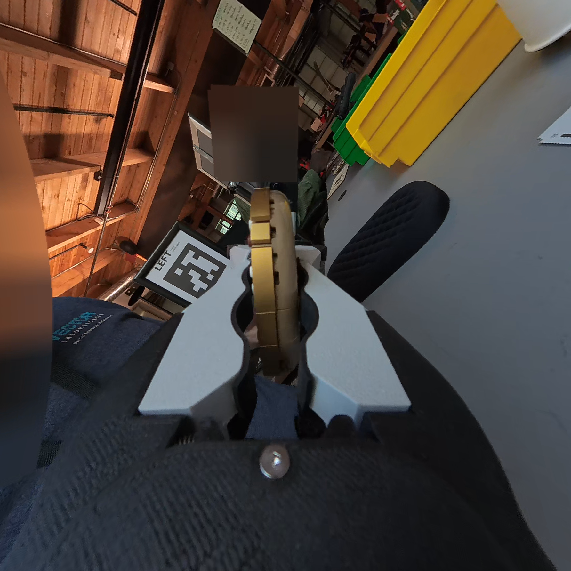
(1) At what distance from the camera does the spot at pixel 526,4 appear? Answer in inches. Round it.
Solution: 9 inches
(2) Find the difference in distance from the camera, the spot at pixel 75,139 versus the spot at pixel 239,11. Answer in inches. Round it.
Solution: 59 inches
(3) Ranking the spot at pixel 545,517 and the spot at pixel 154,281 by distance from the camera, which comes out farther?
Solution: The spot at pixel 154,281
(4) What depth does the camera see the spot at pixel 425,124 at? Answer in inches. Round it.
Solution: 14 inches
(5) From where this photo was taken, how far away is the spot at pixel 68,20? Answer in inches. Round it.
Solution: 98 inches
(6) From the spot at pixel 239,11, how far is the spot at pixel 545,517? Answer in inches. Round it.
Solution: 112 inches
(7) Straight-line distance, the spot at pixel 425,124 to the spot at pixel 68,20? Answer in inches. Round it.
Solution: 158 inches
